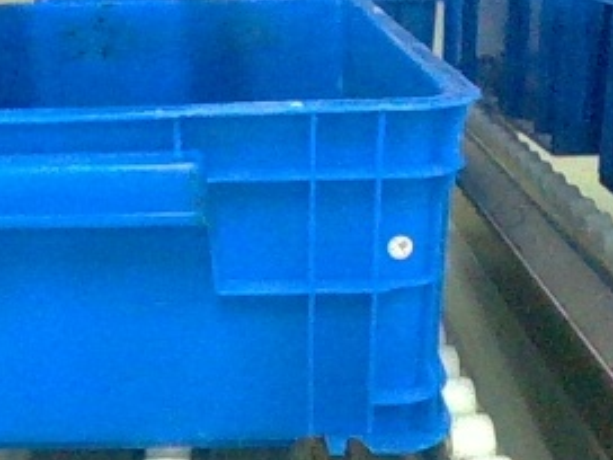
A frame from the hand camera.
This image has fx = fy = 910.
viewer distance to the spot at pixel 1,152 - 35 cm
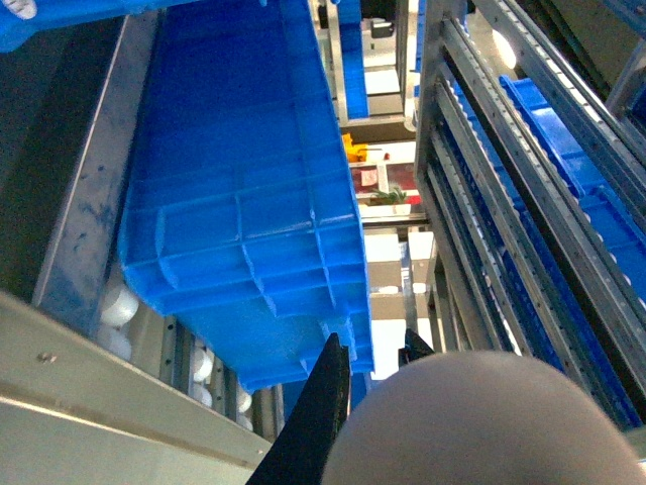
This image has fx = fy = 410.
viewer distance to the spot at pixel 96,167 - 24 cm
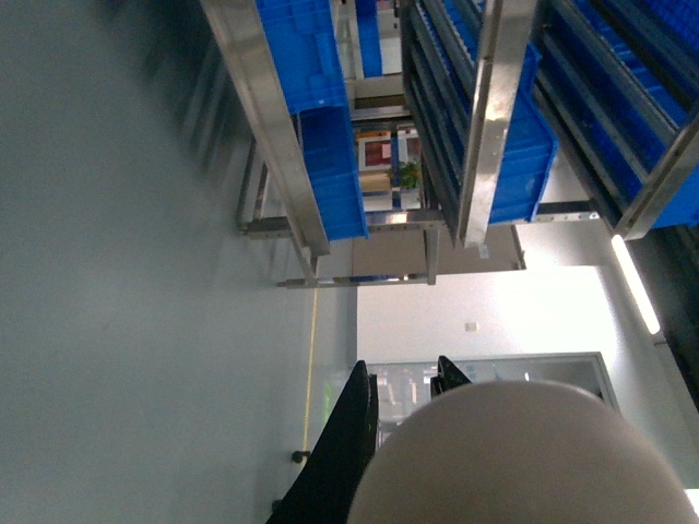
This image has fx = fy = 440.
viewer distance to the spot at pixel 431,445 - 8 cm
